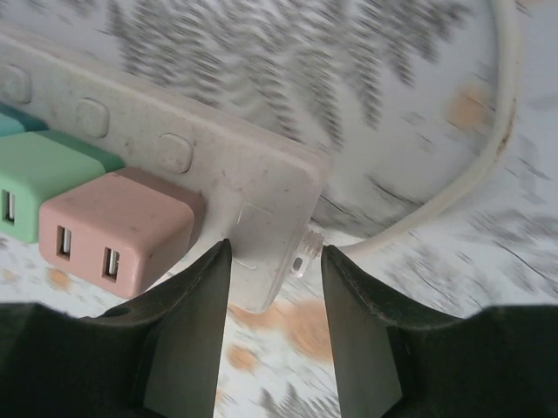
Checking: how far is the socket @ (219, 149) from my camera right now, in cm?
13.3

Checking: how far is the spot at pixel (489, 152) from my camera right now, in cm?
13.7

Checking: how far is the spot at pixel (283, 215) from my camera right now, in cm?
13.6

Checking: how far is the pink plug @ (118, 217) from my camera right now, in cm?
11.2

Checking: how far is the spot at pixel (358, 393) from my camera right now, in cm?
8.0

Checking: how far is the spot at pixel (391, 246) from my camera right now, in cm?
16.1

